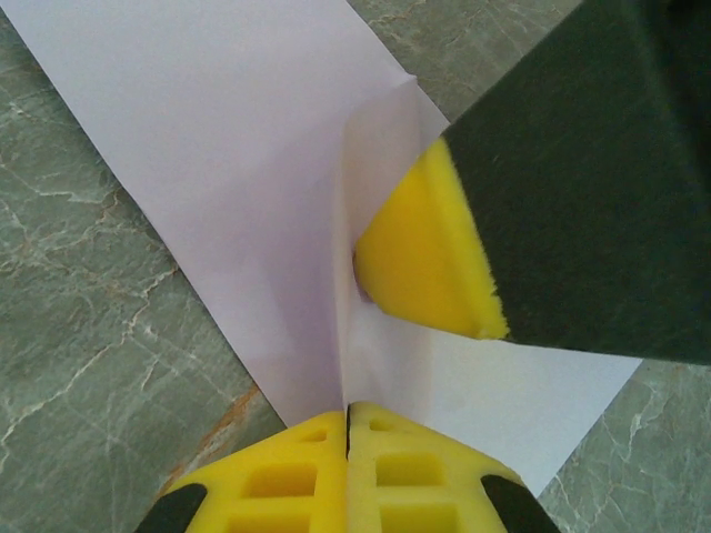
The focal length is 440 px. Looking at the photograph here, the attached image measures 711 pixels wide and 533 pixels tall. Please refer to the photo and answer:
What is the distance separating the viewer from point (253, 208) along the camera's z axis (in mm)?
109

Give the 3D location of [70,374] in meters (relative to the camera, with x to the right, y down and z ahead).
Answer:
(-0.055, 0.021, 0.085)

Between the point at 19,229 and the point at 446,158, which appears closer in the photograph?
the point at 446,158

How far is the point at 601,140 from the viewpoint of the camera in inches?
2.43

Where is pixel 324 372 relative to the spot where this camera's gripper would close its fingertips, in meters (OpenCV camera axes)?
(-0.007, -0.011, 0.006)

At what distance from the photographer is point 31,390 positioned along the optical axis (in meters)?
0.08

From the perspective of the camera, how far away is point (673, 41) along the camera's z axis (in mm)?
63

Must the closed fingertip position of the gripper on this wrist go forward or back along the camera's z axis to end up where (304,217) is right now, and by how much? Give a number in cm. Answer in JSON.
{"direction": "forward", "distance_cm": 1.9}

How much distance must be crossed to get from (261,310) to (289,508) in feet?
0.16

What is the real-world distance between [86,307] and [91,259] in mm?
11

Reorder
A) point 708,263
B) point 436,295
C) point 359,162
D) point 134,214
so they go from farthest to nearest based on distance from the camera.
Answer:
point 359,162
point 134,214
point 436,295
point 708,263

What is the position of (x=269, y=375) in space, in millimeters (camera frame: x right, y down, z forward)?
(-18, 24, 96)

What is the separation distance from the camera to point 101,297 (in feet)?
0.30

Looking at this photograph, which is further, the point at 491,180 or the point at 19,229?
the point at 19,229

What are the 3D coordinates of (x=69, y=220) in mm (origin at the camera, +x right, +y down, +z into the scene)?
(-62, -10, 96)

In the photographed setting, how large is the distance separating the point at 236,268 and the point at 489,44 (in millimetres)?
134

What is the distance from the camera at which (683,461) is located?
0.12 m

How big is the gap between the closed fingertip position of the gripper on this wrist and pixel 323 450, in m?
0.02

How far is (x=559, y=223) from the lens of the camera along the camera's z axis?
0.213 feet

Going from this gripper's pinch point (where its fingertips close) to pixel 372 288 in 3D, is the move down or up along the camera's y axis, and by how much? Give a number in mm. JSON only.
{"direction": "up", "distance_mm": 30}

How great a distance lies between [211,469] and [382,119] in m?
0.11

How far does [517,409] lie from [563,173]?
69 mm

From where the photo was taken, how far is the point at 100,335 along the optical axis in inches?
3.53

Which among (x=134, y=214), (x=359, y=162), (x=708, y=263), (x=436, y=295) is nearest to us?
(x=708, y=263)

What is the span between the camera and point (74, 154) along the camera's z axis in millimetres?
102

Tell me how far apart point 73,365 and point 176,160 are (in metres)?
0.05

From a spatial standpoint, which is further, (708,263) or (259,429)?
(259,429)
